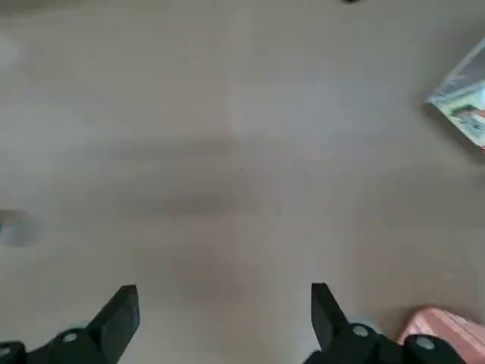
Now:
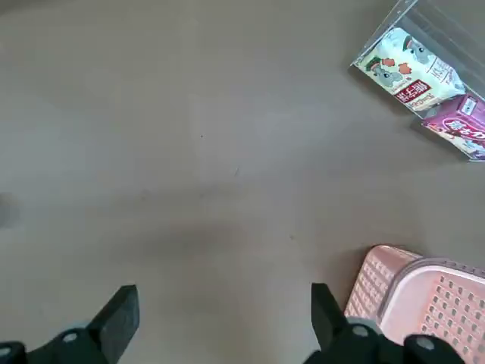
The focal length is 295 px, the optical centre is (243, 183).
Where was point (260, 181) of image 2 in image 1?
[301, 225]
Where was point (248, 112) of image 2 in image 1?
[297, 146]
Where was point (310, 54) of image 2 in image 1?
[379, 84]
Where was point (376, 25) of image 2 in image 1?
[467, 54]
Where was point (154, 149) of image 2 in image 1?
[185, 178]
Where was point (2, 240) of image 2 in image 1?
[16, 257]
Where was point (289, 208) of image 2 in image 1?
[330, 257]
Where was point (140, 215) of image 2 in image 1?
[164, 248]
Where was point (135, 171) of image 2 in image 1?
[161, 200]
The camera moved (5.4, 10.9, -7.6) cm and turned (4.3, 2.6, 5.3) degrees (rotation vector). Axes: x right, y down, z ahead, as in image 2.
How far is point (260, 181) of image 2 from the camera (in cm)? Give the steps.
Match in image 1: (301, 225)
Lens distortion: small
With the camera's turn undone = (301, 225) rotated by (-4.3, -2.6, -5.3) degrees = (293, 242)
Disparity in y = 242 − 181 = 61 px
Pixels from centre = 242 − 183 = 59 px
Depth = (focal length × move down − pixels from centre × move ahead) / disparity = (295 × 10.9 − 59 × (-7.6)) / 61 = (3215.5 − (-448.4)) / 61 = 3663.9 / 61 = 60.1 cm
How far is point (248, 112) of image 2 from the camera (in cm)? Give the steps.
Match in image 1: (297, 146)
Lens distortion: small
With the camera's turn undone = (297, 146) rotated by (-4.3, -2.6, -5.3) degrees = (280, 164)
Disparity in y = 164 − 112 = 52 px
Pixels from centre = 164 − 183 = -19 px
Depth = (focal length × move down − pixels from centre × move ahead) / disparity = (295 × 10.9 − (-19) × (-7.6)) / 52 = (3215.5 − 144.4) / 52 = 3071.1 / 52 = 59.1 cm
